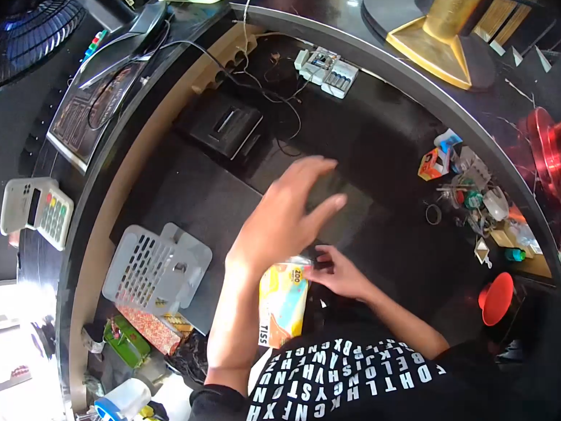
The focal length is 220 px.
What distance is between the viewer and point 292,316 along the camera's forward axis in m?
0.401

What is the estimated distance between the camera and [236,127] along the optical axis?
0.435 m

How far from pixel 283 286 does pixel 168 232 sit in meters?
0.265

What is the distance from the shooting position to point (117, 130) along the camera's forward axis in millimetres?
240

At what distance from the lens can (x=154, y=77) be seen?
0.242 meters

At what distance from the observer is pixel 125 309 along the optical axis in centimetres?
49.0

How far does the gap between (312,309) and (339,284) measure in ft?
0.435

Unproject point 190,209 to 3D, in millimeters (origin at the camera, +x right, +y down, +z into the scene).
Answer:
(-189, -3, 440)

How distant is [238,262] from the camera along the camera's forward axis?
0.223 metres

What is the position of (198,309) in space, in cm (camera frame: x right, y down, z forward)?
(-18.2, 21.8, 43.3)

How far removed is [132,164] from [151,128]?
106 mm

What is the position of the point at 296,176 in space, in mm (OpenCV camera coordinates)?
(17, -36, 232)

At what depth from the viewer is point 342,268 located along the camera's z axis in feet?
1.290

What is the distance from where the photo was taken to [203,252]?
1.340ft

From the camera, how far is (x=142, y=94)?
0.797 ft

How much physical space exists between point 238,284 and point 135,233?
7.65 inches
